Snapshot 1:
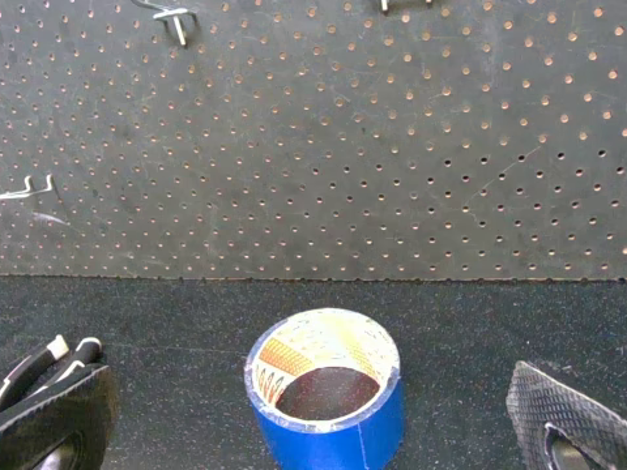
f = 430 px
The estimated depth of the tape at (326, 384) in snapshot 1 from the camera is 290 mm.
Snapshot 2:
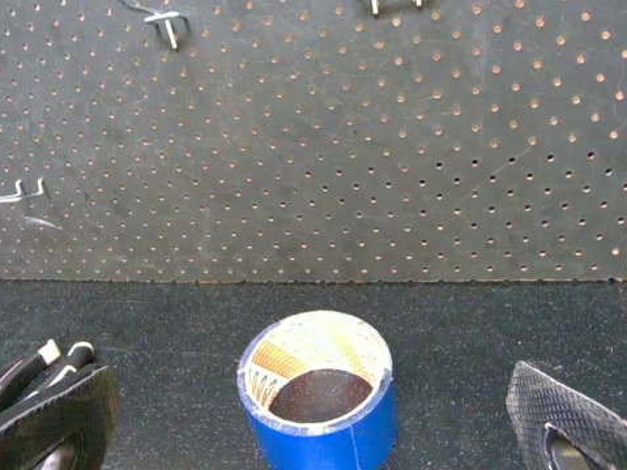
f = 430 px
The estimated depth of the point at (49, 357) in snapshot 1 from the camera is 351 mm.
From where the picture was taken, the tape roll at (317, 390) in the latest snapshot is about 288 mm away.
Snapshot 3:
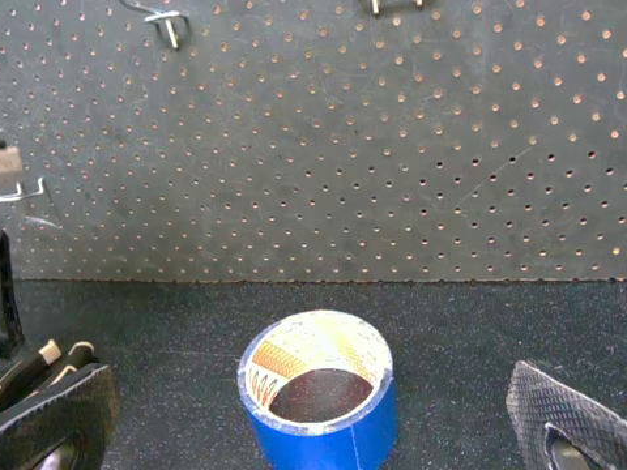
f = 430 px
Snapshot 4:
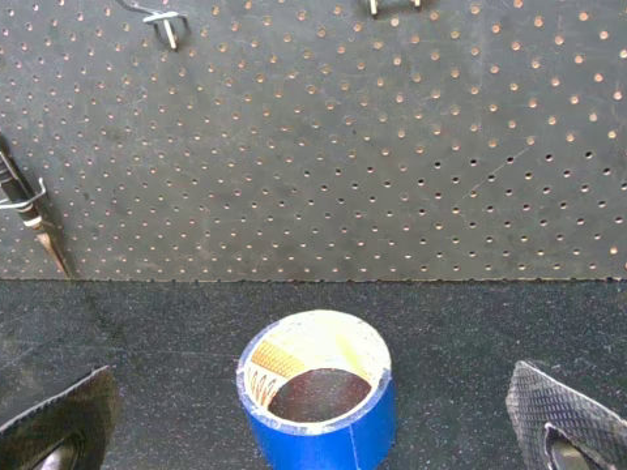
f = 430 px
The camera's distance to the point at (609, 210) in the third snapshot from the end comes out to 308 mm.
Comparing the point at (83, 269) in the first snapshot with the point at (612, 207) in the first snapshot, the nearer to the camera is the point at (612, 207) in the first snapshot.
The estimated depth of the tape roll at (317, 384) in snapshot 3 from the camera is 292 mm.
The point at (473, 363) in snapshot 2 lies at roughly 289 mm from the camera.
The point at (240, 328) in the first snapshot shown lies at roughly 356 mm from the camera.
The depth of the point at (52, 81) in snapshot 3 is 369 mm.
